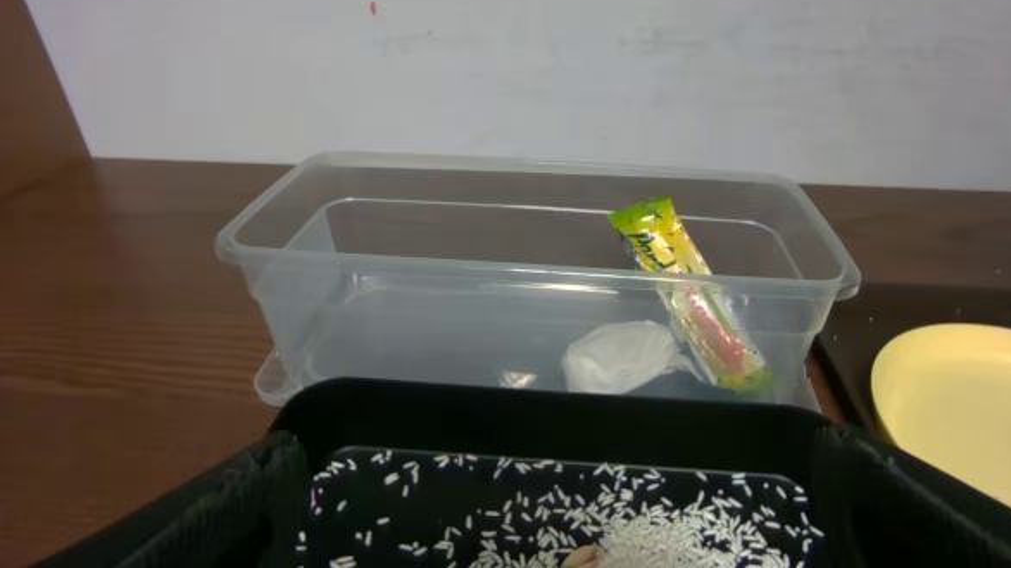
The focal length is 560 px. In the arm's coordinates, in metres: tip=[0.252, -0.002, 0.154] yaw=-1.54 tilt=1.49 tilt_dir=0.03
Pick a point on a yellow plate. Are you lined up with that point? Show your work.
Yellow plate: at (987, 389)
Spot straight below the gripper: below the picture
Offset right in the picture ≈ 0.268 m
Offset up in the picture ≈ 0.184 m
Picture right, in the arm's axes = (cos(yaw), sin(yaw)) = (cos(-1.54), sin(-1.54)) = (0.031, -1.000)
Picture up, in the arm's axes = (-sin(yaw), cos(yaw)) = (1.000, 0.031)
Move = offset right · picture right + offset up · picture up = 0.268 · (0.031, -1.000) + 0.184 · (1.000, 0.031) = (0.192, -0.262) m
New position = tip + move = (0.252, -0.002) + (0.192, -0.262) = (0.444, -0.264) m
Distance to move = √(0.192² + (-0.262)²) = 0.325 m
Lined up (within 0.02 m)? 0.325 ≥ 0.02, so no
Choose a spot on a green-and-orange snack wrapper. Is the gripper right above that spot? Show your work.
Green-and-orange snack wrapper: at (649, 223)
Spot straight below the gripper: below the picture
Offset right in the picture ≈ 0.059 m
Offset up in the picture ≈ 0.239 m
Picture right, in the arm's axes = (cos(yaw), sin(yaw)) = (cos(-1.54), sin(-1.54)) = (0.031, -1.000)
Picture up, in the arm's axes = (-sin(yaw), cos(yaw)) = (1.000, 0.031)
Move = offset right · picture right + offset up · picture up = 0.059 · (0.031, -1.000) + 0.239 · (1.000, 0.031) = (0.241, -0.052) m
New position = tip + move = (0.252, -0.002) + (0.241, -0.052) = (0.493, -0.054) m
Distance to move = √(0.241² + (-0.052)²) = 0.247 m
Lined up (within 0.02 m)? 0.247 ≥ 0.02, so no
